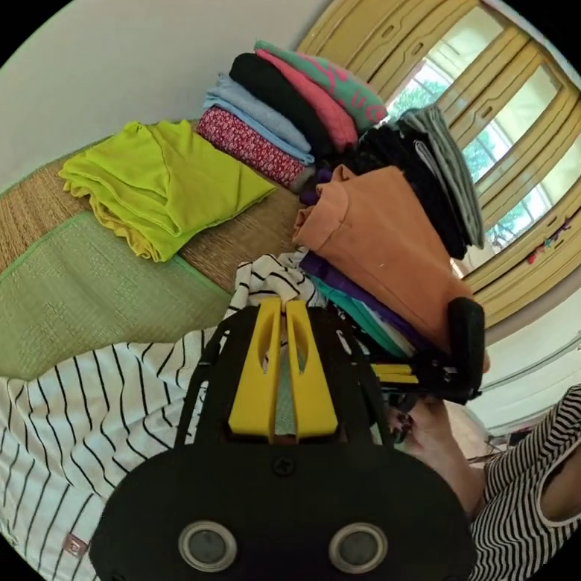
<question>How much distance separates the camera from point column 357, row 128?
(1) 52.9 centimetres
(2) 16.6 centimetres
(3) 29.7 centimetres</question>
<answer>1</answer>
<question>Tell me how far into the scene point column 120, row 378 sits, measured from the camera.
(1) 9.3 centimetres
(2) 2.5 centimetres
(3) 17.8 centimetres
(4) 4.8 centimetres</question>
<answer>3</answer>
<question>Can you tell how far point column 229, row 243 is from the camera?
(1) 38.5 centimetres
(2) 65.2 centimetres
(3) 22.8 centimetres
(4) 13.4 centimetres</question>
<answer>1</answer>
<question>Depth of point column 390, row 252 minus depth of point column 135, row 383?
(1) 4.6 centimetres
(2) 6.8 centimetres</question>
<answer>2</answer>
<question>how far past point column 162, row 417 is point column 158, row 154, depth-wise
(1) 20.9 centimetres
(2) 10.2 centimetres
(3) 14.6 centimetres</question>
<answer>3</answer>
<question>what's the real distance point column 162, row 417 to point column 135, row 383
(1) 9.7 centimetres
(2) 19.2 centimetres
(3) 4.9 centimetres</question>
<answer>3</answer>
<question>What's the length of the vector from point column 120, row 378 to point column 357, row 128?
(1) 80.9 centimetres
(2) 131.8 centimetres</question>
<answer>1</answer>
